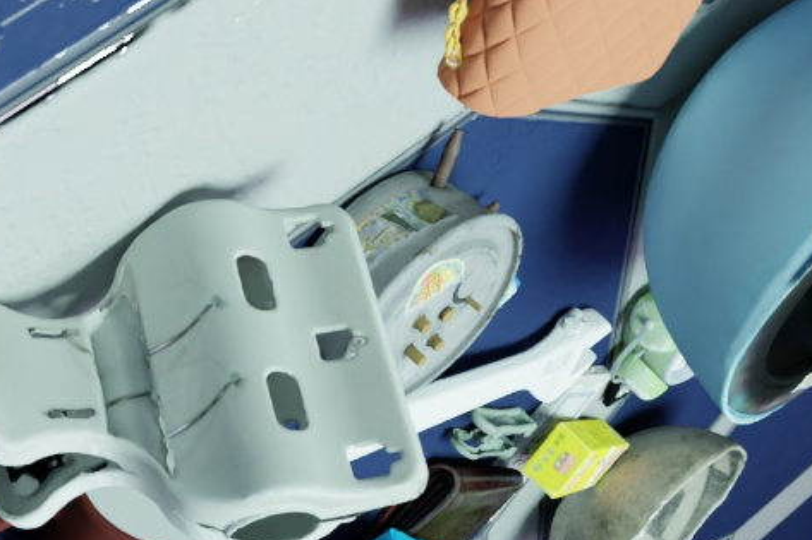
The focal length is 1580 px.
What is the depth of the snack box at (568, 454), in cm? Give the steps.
Endpoints: (607, 422), (545, 495)
Physical size ≈ 6.3 cm
Apparent size = √((607 - 545)² + (495 - 422)²) = 96 px
Depth = focal length · physical size / apparent size = 1580 · 6.3 / 96 = 103.7 cm
